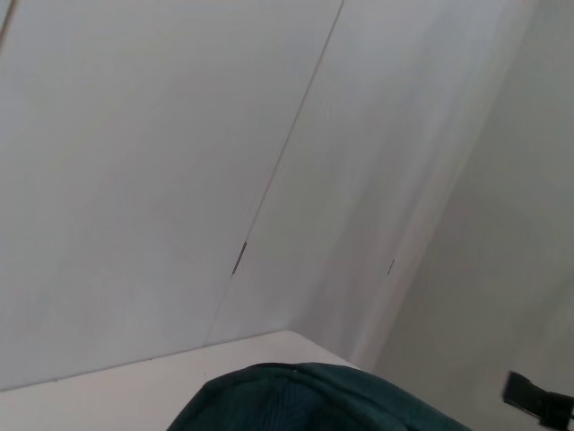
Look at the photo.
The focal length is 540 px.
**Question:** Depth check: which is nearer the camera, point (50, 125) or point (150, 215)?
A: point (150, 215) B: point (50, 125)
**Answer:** B: point (50, 125)

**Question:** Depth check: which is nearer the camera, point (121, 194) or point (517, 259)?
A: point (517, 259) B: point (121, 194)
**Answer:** B: point (121, 194)

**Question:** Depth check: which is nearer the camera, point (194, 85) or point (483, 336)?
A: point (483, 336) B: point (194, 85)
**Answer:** B: point (194, 85)

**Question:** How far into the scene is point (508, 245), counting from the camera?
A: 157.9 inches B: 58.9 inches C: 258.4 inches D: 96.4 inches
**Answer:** B: 58.9 inches

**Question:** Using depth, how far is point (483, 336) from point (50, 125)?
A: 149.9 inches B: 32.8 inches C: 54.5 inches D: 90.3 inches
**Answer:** C: 54.5 inches

